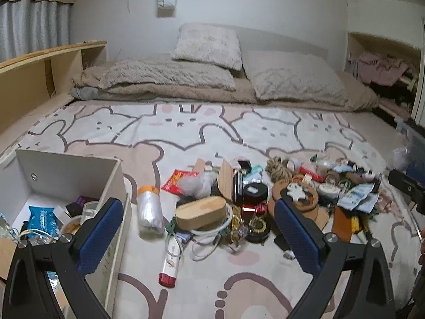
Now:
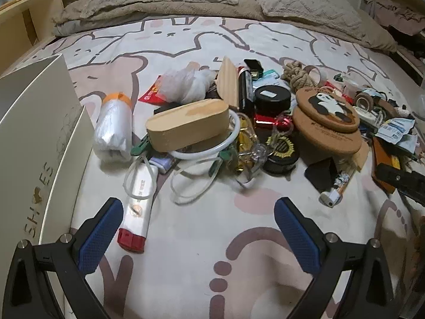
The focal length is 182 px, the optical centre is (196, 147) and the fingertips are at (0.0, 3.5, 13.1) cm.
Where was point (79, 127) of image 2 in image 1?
[127, 209]
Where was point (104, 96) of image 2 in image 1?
[132, 179]
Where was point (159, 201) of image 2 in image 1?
[183, 258]
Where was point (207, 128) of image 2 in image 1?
[212, 217]
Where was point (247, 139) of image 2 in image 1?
[236, 222]
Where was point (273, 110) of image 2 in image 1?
[255, 201]
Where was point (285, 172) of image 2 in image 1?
[261, 240]
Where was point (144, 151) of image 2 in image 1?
[173, 229]
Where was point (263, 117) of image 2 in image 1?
[248, 205]
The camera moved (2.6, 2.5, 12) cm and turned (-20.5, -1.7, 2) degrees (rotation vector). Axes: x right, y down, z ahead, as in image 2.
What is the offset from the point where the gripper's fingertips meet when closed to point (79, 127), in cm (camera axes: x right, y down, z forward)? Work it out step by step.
Same point in image 1: (127, 209)
Lens distortion: too large to triangulate
Depth ≈ 16.6 cm
Right of the camera ≈ -12.8 cm
Down from the camera ≈ -2.2 cm
From the fingertips = (right, down, depth) - fingertips = (-12.8, -2.2, 16.6) - (0.0, 3.5, 13.1) = (-12.8, -5.7, 3.5) cm
Between the fingers? no
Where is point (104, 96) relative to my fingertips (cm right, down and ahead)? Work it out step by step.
Same point in image 1: (132, 179)
Lens distortion: too large to triangulate
Depth ≈ 27.4 cm
Right of the camera ≈ -15.9 cm
Down from the camera ≈ -8.8 cm
From the fingertips = (right, down, depth) - fingertips = (-15.9, -8.8, 27.4) - (0.0, 3.5, 13.1) = (-15.9, -12.3, 14.3) cm
Between the fingers? no
